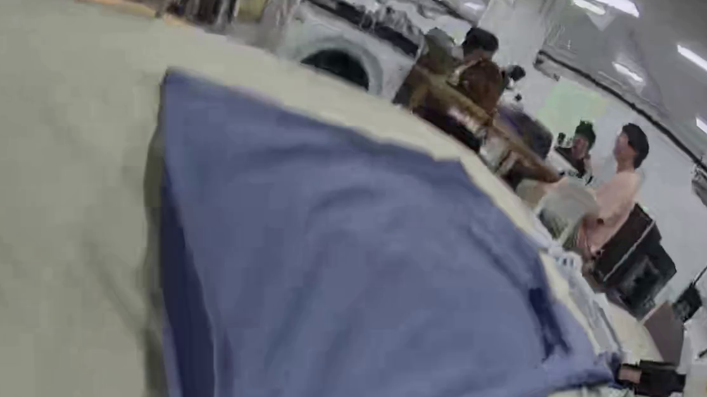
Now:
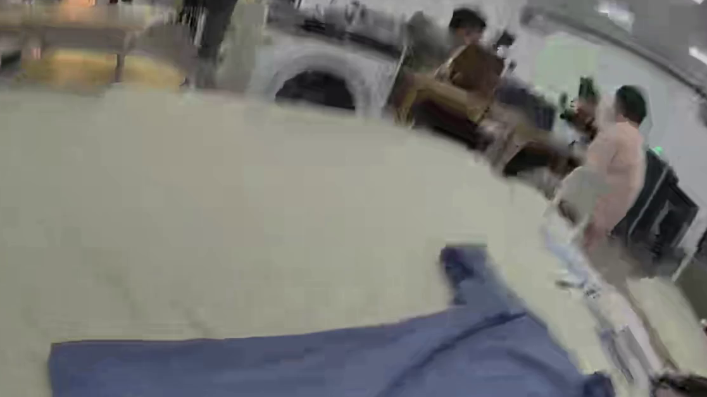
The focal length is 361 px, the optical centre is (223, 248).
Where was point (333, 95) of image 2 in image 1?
[351, 72]
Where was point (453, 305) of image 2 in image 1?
[451, 198]
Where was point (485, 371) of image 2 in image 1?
[481, 241]
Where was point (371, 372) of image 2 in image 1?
[393, 194]
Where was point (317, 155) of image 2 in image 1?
[340, 91]
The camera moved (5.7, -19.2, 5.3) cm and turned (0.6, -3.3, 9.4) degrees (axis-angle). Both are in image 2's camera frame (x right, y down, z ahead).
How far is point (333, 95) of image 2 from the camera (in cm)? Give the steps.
Match in image 1: (351, 72)
Lens distortion: too large to triangulate
Depth: about 131.3 cm
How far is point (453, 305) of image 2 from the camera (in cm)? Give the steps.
Match in image 1: (451, 198)
Lens distortion: too large to triangulate
Depth: about 38.0 cm
